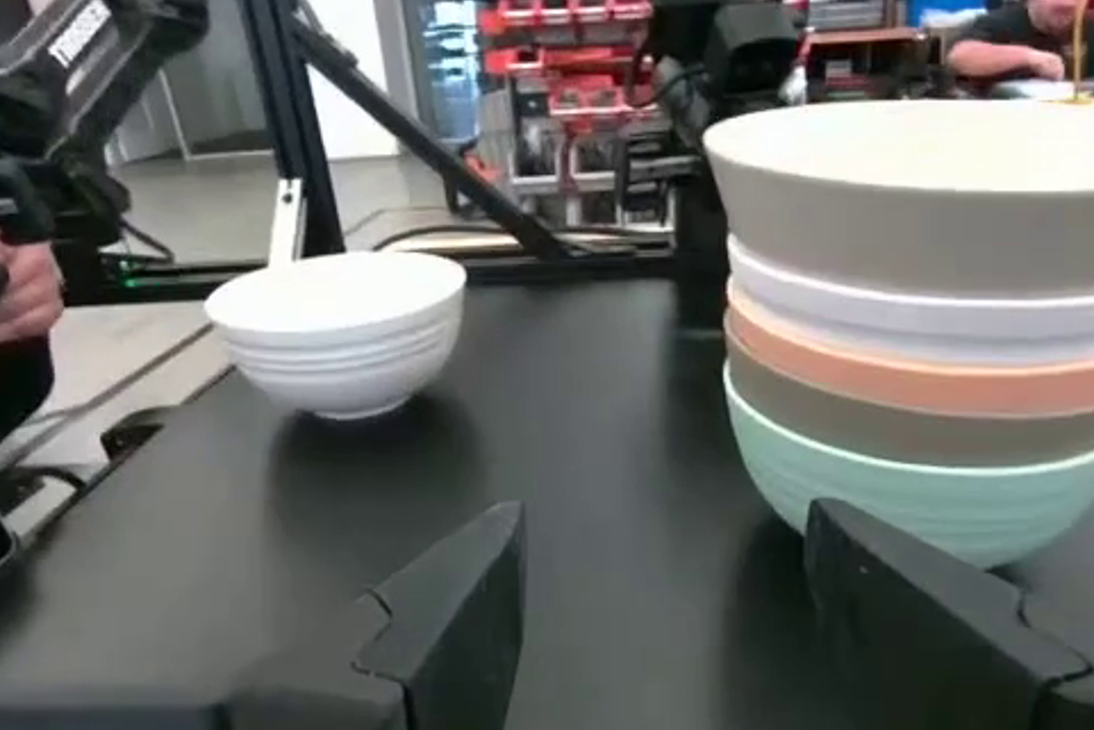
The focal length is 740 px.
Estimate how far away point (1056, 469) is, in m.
0.22
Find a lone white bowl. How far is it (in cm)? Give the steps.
Position in the image: (340, 328)
Edge pixels: (224, 336), (458, 336)
Apparent span = 458 - 224 = 234 px
Actual span ~ 12.5 cm
Distance = focal length * actual span / apparent span = 740 * 12.5 / 234 = 39.5 cm
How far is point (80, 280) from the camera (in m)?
0.69
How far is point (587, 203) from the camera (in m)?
2.01
